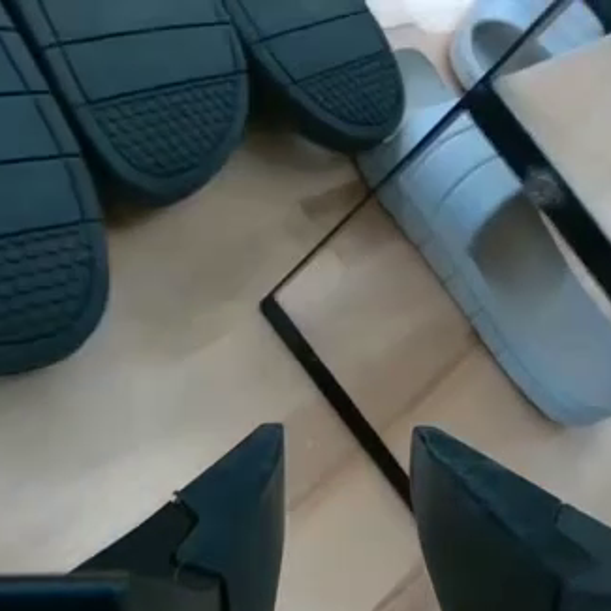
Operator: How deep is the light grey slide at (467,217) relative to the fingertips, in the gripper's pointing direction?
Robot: Around 9.0 in
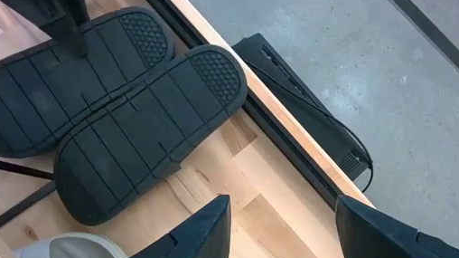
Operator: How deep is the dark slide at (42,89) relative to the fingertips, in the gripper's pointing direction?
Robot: Around 8.1 in
